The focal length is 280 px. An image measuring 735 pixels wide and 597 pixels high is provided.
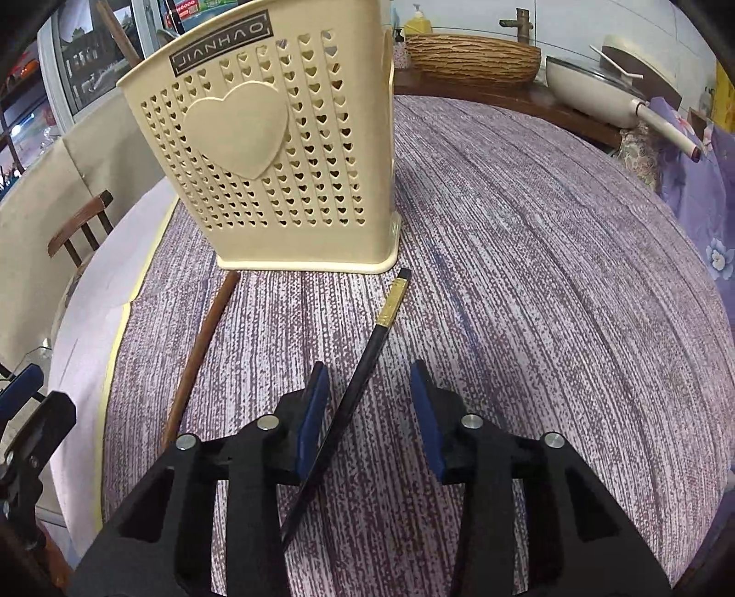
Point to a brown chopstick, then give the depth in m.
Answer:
(202,354), 0.143 m

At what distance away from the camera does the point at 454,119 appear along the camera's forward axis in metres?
0.335

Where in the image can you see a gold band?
[392,301]

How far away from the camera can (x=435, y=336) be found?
0.451 feet

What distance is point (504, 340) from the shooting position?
131 millimetres

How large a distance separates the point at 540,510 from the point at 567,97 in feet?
2.433

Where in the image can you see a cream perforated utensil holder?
[280, 152]

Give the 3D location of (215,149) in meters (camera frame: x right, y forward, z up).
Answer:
(-0.073, 0.107, 0.071)

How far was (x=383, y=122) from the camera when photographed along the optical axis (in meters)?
0.100

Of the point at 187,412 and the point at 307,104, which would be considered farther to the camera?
the point at 187,412

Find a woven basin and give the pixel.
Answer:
(473, 58)

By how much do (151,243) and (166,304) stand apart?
0.369 ft

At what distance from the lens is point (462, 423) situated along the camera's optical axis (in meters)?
0.074

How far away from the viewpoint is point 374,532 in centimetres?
8.4

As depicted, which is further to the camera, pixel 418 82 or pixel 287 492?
pixel 418 82

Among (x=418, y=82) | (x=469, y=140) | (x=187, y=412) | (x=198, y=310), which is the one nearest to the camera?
(x=187, y=412)

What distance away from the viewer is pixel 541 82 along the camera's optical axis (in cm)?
55.5

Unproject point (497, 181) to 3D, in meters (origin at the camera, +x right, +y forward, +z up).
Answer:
(0.115, 0.220, 0.104)

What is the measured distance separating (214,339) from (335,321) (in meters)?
0.075

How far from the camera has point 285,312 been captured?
6.16 inches

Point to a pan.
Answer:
[593,92]

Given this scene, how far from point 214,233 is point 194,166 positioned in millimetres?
54
